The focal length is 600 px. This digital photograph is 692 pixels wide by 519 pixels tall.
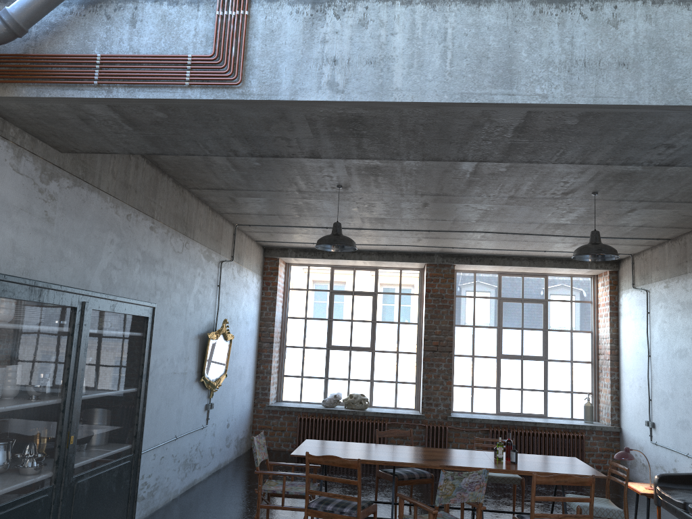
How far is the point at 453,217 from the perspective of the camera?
335 inches

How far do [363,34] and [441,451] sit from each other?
15.8ft

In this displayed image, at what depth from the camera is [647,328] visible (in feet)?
32.2

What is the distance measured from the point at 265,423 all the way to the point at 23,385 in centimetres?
833

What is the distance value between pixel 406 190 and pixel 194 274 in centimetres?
305

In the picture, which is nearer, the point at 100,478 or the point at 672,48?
the point at 672,48

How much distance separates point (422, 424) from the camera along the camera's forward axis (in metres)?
11.1

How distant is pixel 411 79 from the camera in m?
3.50

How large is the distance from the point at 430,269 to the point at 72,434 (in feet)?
27.8

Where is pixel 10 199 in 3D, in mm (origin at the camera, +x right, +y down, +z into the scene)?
(-2361, -421, 4218)

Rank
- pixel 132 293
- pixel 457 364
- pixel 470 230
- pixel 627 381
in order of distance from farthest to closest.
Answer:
1. pixel 457 364
2. pixel 627 381
3. pixel 470 230
4. pixel 132 293

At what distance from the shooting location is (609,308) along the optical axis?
1129 cm

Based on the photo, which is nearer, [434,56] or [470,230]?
[434,56]

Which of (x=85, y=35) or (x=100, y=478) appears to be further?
(x=100, y=478)

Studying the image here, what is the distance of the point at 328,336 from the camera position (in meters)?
12.4

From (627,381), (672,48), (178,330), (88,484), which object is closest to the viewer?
(672,48)

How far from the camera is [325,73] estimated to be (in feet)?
11.7

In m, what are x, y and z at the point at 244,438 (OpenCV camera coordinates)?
(-1.86, 3.28, 10.96)

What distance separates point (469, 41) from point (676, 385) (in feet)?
24.2

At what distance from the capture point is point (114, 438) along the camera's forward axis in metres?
4.70

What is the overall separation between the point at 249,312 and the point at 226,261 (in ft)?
6.39

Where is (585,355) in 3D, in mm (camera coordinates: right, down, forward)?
(4767, 1903, 11926)

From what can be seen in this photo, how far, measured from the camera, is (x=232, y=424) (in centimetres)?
1012
